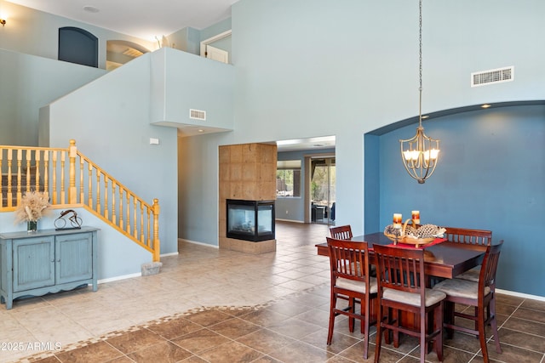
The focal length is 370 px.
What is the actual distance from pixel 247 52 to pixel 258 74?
654mm

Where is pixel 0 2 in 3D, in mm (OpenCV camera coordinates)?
(-5665, -3724, 7602)

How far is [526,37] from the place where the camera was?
4293 millimetres

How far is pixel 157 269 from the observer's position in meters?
5.98

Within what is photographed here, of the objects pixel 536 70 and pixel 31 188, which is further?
pixel 31 188

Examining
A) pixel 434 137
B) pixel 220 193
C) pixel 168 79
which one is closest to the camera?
pixel 434 137

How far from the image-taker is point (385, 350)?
3.34 metres

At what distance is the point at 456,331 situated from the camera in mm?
3701

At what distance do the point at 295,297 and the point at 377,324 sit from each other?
1834mm

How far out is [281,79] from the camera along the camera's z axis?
7105 millimetres

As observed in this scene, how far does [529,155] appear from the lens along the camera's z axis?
4754 mm

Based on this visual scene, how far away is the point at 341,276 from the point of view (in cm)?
343

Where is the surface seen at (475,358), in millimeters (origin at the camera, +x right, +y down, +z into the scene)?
(1774, 1547, 3189)

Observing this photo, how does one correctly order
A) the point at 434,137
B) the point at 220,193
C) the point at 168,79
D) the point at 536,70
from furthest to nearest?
the point at 220,193, the point at 168,79, the point at 434,137, the point at 536,70

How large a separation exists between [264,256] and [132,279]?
2696mm

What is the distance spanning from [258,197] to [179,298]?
10.8ft

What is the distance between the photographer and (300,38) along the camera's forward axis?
22.2ft

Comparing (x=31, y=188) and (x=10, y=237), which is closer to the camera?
(x=10, y=237)

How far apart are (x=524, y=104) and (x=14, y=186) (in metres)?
7.59

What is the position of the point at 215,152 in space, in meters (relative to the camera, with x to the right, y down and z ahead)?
(-1.33, -0.67, 8.43)

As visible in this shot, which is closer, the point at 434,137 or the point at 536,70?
the point at 536,70

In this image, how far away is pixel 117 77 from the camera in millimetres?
6770

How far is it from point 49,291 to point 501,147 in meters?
6.23
